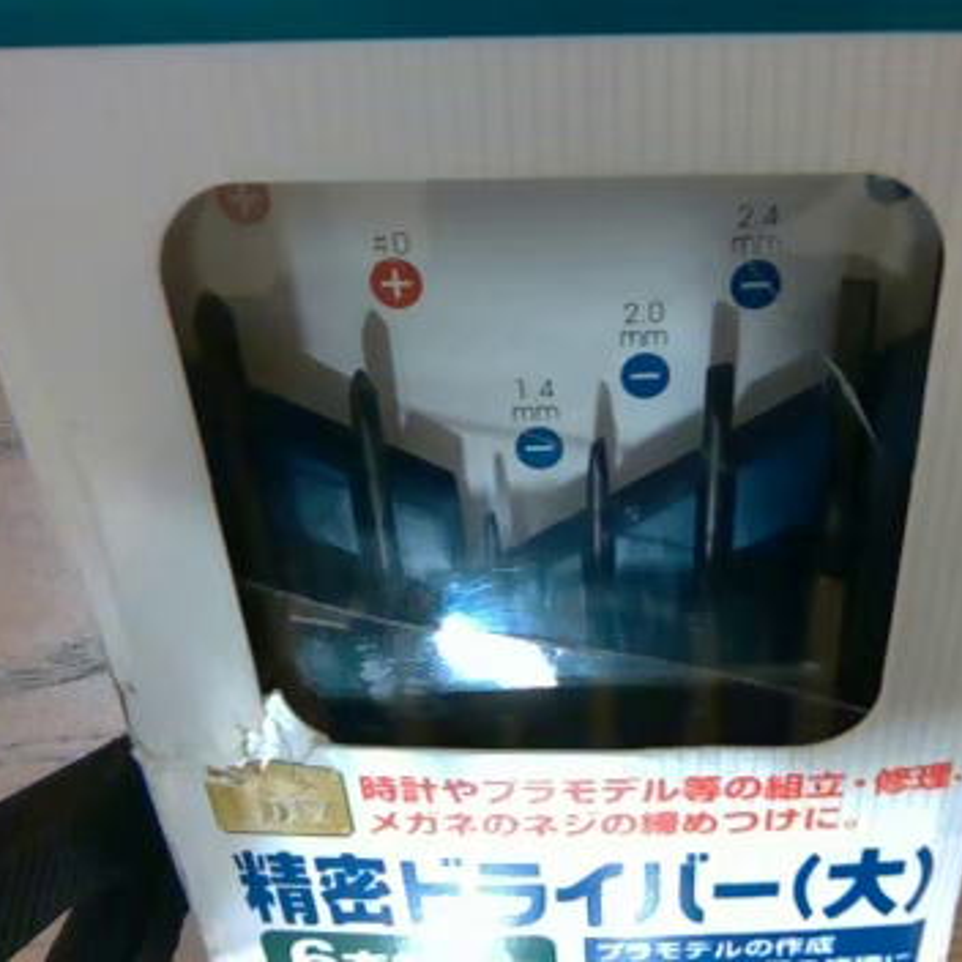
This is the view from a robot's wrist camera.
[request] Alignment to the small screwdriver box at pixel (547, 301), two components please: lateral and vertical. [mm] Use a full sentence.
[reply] Aligning the claw with the small screwdriver box in the gripper's frame takes 5 millimetres to the left and 53 millimetres up.
